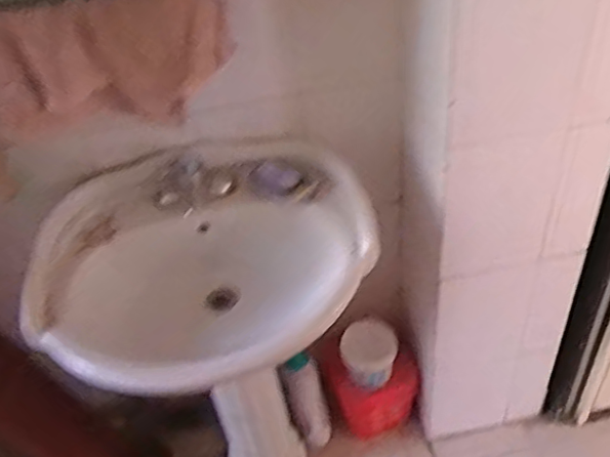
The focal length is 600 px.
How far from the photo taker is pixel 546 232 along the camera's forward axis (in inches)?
42.41

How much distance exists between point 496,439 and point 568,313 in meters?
0.415

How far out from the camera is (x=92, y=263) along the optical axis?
3.528 ft

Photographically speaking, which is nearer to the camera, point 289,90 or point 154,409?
point 289,90

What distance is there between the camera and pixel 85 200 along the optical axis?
110.7cm

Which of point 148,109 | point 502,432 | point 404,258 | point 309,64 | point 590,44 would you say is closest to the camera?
point 590,44

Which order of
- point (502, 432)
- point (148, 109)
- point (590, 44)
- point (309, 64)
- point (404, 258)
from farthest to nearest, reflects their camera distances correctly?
1. point (502, 432)
2. point (404, 258)
3. point (309, 64)
4. point (148, 109)
5. point (590, 44)

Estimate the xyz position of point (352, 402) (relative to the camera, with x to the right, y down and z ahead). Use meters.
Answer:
(0.113, 0.413, 1.427)

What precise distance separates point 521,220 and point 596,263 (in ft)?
0.714

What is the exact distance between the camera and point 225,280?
1.119 meters

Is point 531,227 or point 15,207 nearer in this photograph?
point 531,227

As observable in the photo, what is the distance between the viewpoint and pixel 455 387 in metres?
1.383

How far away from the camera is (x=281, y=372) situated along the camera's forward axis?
4.582 ft

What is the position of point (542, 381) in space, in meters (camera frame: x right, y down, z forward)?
(0.551, 0.355, 1.374)

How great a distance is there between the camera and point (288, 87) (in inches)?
43.92

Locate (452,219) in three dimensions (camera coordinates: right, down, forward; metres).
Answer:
(0.256, -0.015, 1.032)

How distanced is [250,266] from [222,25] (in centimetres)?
42.9

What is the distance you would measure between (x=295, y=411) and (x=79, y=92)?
2.862 feet

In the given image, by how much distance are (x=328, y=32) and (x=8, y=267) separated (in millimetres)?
830

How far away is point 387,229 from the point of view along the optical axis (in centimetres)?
133.2

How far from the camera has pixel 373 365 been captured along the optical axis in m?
1.335

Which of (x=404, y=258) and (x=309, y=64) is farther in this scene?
(x=404, y=258)

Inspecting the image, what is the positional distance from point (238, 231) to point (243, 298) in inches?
5.11
